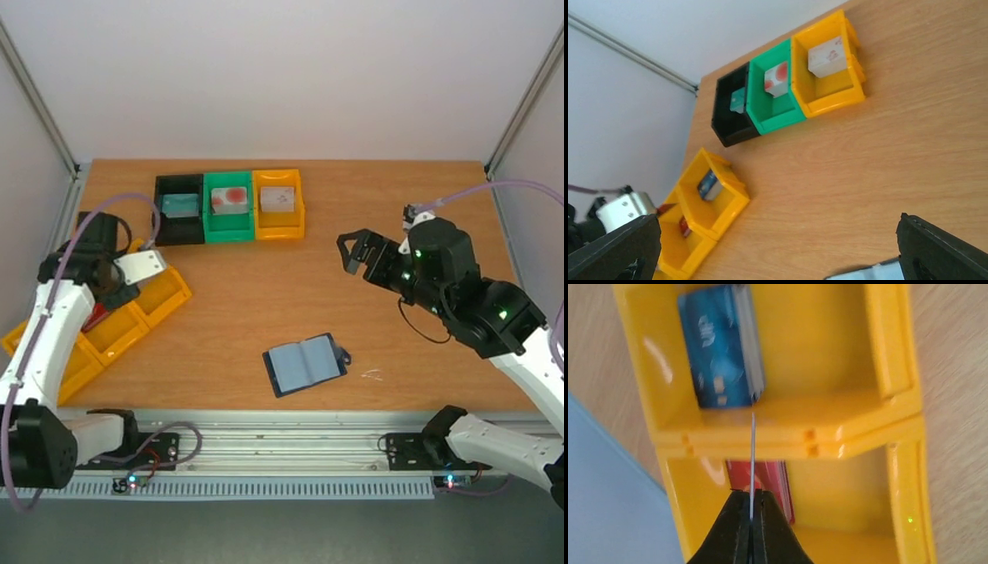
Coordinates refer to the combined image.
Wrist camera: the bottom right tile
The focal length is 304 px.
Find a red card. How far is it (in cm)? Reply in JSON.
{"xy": [767, 483], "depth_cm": 26.3}
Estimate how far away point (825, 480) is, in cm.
25.0
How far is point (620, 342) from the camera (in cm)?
32.4
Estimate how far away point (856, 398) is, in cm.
20.3
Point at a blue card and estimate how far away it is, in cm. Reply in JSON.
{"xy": [719, 343], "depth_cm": 23.2}
